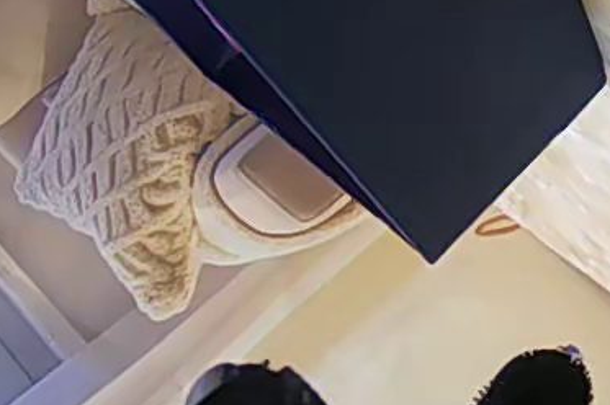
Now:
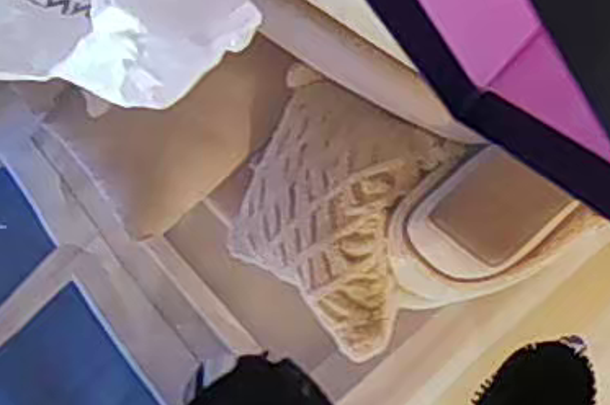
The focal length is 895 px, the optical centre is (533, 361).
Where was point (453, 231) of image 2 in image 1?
[263, 182]
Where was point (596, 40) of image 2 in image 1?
[278, 25]
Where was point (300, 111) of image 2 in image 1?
[101, 42]
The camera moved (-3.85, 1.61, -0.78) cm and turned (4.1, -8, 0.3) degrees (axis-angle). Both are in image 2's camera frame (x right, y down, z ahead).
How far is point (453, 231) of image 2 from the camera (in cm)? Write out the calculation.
Same point in image 1: (263, 182)
Lens distortion: small
Without the rotation = (263, 182) rotated by (-4.1, 8, -0.3) degrees = (396, 253)
Shift in x = 396 - 453 = -57 px
Pixels from centre = 396 - 533 = -137 px
Depth = (focal length * move right - pixels from centre * move ahead) / shift = (895 * (-3.85) - (-137) * (-0.78)) / (-57) = (-3445.75 - 106.86) / (-57) = -3552.61 / (-57) = 62.3 cm
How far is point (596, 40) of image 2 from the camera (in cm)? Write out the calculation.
Same point in image 1: (278, 25)
Lens distortion: small
Without the rotation = (278, 25) rotated by (-4.1, 8, -0.3) degrees = (412, 106)
Shift in x = 412 - 596 = -184 px
Pixels from centre = 412 - 533 = -121 px
Depth = (focal length * move right - pixels from centre * move ahead) / shift = (895 * (-3.85) - (-121) * (-0.78)) / (-184) = (-3445.75 - 94.38) / (-184) = -3540.13 / (-184) = 19.2 cm
